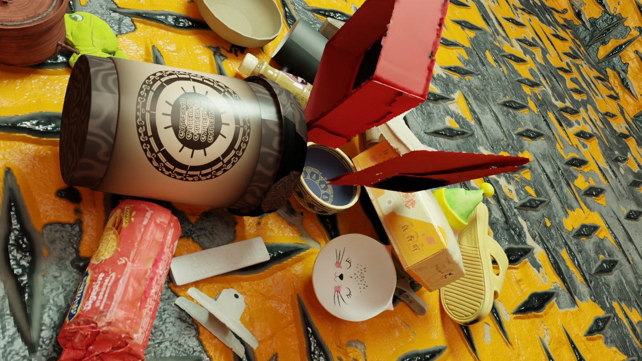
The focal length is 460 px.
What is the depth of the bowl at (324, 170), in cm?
68.7
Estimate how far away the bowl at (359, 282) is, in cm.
62.8
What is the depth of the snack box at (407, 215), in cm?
68.8
